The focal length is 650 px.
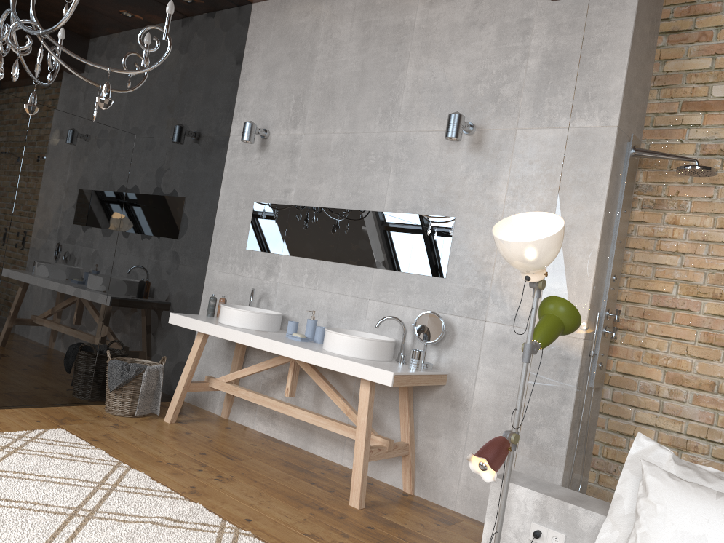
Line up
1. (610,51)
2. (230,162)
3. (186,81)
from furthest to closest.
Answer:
(230,162), (186,81), (610,51)

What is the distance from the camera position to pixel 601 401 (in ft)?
8.73

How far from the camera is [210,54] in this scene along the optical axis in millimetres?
5138

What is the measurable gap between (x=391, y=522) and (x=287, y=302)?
6.18ft

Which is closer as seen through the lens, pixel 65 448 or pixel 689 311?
pixel 689 311

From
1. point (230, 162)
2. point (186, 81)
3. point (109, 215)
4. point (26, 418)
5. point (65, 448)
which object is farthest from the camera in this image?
point (230, 162)

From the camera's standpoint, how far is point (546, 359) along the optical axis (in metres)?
2.82

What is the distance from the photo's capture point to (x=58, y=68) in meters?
3.57

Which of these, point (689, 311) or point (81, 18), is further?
point (81, 18)

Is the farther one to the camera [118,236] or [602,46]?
[118,236]

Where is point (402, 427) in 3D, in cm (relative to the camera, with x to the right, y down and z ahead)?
(24, 95, 392)

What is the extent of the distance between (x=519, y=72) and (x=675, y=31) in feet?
3.94

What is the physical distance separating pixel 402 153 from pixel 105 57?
2.18 meters

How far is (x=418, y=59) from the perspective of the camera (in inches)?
167

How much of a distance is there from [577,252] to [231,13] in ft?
12.3

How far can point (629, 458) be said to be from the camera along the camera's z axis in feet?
7.67

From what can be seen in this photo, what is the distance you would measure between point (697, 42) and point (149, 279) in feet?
12.9

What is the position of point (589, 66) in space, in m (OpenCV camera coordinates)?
(1.01, -0.91, 2.86)

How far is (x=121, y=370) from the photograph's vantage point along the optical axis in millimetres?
4445

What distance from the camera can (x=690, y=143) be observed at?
2.56m

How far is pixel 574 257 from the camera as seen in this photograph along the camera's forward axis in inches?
110

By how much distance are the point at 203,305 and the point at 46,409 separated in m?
1.41

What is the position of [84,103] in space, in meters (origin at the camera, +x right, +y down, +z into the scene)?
(-1.89, -1.15, 4.40)
